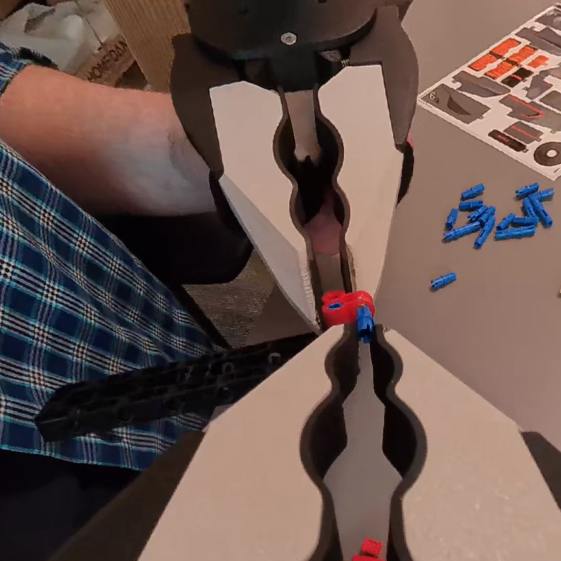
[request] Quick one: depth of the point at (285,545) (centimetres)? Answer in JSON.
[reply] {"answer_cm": 6.8}
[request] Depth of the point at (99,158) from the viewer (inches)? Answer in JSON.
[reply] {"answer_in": 14.4}
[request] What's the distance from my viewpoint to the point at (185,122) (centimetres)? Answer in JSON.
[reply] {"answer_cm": 21.0}
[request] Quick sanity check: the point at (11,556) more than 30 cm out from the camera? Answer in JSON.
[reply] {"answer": false}
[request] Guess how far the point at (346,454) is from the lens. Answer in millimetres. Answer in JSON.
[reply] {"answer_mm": 264}
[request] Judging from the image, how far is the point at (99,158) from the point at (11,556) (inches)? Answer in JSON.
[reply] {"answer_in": 9.3}
